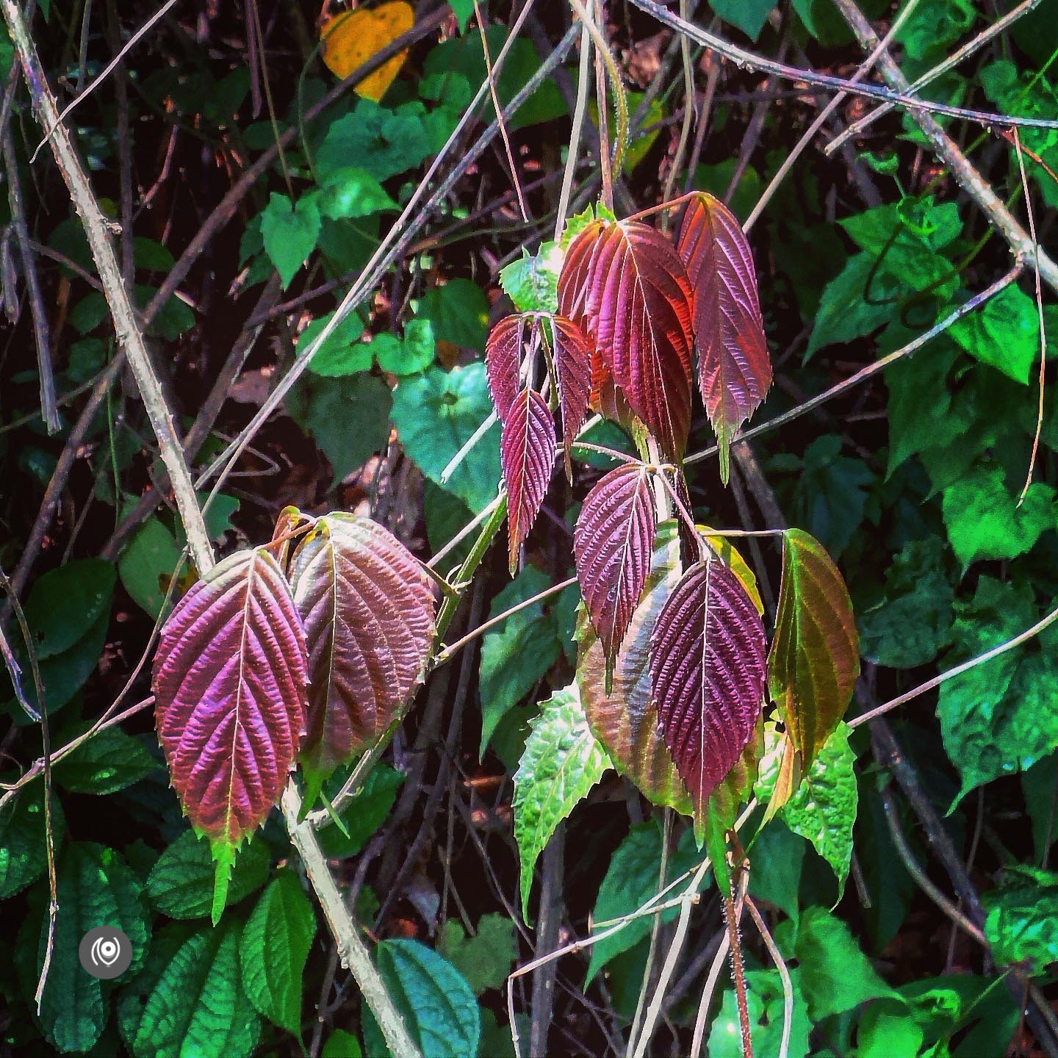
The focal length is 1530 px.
the leaf with ridged texture at <232, 699> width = 42 millimetres
longest extent of the leaf with ridged texture at <232, 699> = 101 millimetres
est. length of the green leaf at <552, 778> = 85 millimetres
